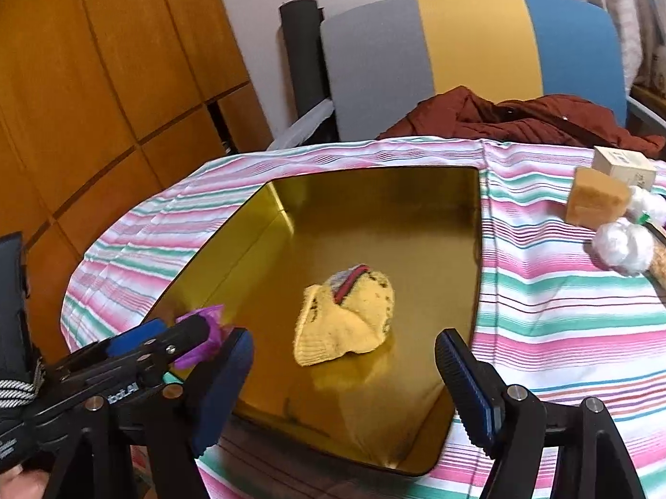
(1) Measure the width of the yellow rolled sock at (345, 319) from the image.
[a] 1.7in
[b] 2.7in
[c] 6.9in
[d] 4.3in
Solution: [b] 2.7in
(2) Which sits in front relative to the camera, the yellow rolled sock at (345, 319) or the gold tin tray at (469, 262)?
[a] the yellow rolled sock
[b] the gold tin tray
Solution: [a] the yellow rolled sock
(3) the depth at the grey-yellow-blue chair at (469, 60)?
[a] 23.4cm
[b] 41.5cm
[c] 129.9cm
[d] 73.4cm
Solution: [d] 73.4cm
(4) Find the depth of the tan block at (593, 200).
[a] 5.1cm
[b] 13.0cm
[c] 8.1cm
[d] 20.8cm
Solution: [d] 20.8cm
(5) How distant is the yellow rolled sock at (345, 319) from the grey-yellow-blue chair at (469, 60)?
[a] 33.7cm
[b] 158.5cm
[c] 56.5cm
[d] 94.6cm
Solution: [d] 94.6cm
